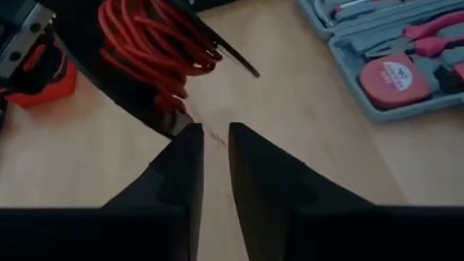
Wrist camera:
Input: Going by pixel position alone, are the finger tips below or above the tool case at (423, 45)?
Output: In the picture, the finger tips are below the tool case at (423, 45).
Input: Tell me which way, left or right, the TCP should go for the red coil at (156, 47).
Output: Left for the red coil at (156, 47).
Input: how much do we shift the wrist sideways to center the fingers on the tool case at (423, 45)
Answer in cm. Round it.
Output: 26 cm right, more or less.
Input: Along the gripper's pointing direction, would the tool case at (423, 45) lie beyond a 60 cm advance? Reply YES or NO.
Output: NO
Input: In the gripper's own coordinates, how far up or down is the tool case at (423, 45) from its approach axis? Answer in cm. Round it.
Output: It's 4 cm down in the gripper's frame.
